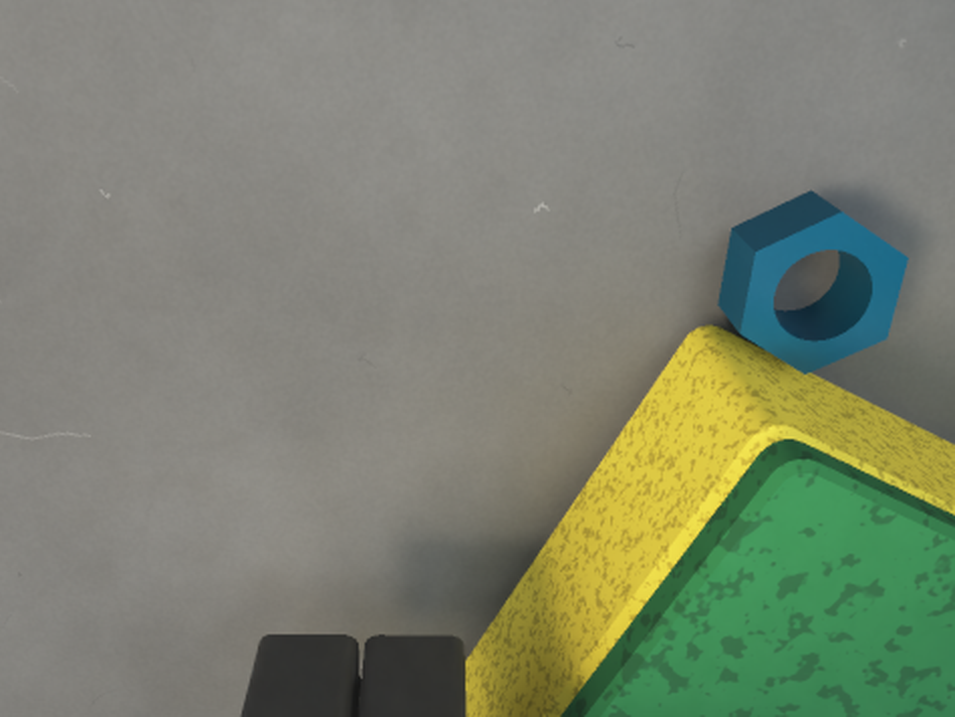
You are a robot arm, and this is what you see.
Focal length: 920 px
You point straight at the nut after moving 0.063 m to the right and 0.047 m up.
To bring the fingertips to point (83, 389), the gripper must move 0.041 m to the left, 0.033 m up and 0.022 m forward.
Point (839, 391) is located 0.077 m from the end effector's fingertips.
